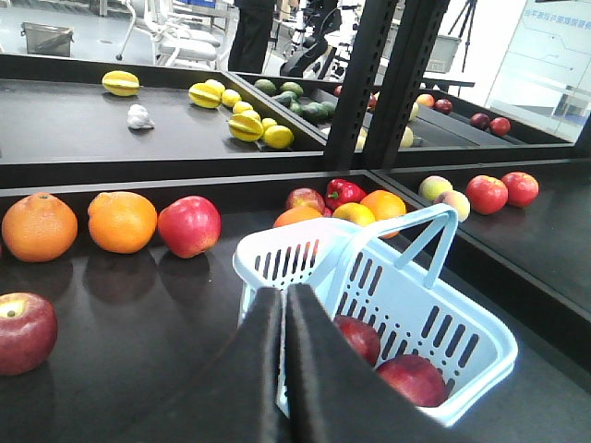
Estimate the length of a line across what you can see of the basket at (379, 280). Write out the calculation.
Actual size ≈ 28.0 cm
Endpoints: (279, 228), (516, 352)
Size in pixels = √((516 − 279)² + (352 − 228)²) = 267 px
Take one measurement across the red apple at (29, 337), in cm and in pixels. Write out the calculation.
Actual size ≈ 7.9 cm
Endpoints: (29, 293), (29, 370)
Size in pixels = 370 − 293 = 77 px
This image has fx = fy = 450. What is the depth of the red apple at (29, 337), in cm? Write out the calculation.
Distance from the camera = focal length × actual size / size in pixels = 450 × 7.9 / 77 = 46.2 cm
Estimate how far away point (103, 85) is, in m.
1.330
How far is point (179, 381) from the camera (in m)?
0.512
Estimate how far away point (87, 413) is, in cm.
45.6
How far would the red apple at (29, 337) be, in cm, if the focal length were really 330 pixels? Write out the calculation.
Distance from the camera = focal length × actual size / size in pixels = 330 × 7.9 / 77 = 33.9 cm
